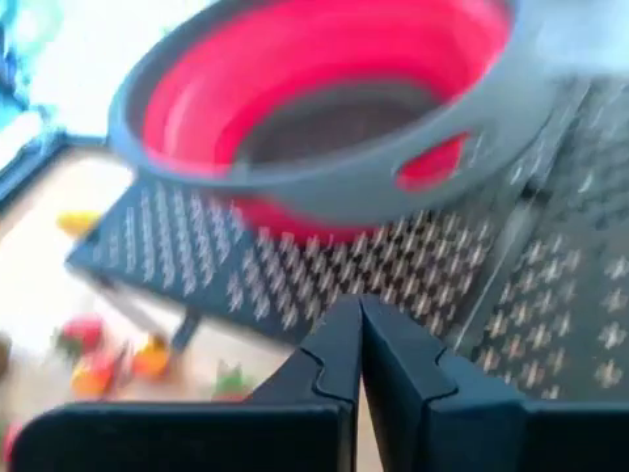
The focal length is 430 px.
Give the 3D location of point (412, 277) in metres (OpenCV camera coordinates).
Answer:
(0.046, 0.019, 0.199)

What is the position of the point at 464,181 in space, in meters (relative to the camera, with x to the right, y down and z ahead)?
(0.044, -0.016, 0.123)

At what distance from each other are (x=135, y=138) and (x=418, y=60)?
16.7 cm

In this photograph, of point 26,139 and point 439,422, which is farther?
point 26,139

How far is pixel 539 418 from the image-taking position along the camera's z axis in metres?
0.035

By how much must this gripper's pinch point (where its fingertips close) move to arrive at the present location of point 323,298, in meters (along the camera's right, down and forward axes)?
(-0.009, 0.011, 0.096)

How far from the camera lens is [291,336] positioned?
0.196 m

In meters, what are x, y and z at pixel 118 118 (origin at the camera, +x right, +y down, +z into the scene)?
(-0.090, -0.054, 0.198)

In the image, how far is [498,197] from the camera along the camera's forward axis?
21.3 cm

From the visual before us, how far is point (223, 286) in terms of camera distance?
0.740 feet

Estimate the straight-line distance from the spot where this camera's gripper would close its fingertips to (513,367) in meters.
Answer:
0.088

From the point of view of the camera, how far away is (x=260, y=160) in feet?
0.870

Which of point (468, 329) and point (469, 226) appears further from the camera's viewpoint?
point (469, 226)

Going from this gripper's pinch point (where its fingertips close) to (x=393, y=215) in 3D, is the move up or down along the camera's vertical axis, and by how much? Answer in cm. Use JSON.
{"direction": "up", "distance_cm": 2.5}

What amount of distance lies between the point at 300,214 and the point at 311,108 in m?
0.174

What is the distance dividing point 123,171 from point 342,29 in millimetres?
409

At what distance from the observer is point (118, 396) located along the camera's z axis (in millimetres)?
360

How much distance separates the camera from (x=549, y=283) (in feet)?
0.585

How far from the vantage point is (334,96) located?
0.938 ft

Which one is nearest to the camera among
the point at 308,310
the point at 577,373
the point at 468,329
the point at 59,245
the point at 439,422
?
the point at 439,422

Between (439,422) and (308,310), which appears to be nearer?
(439,422)

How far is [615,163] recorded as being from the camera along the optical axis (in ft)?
0.676

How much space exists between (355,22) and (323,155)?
91 mm

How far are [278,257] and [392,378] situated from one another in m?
0.159

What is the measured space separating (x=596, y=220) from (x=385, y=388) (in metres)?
0.165

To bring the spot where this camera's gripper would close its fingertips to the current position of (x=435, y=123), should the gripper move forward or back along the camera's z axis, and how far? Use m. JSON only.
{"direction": "forward", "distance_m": 0.027}

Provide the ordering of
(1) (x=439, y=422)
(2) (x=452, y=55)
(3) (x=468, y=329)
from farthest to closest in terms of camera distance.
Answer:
1. (2) (x=452, y=55)
2. (3) (x=468, y=329)
3. (1) (x=439, y=422)
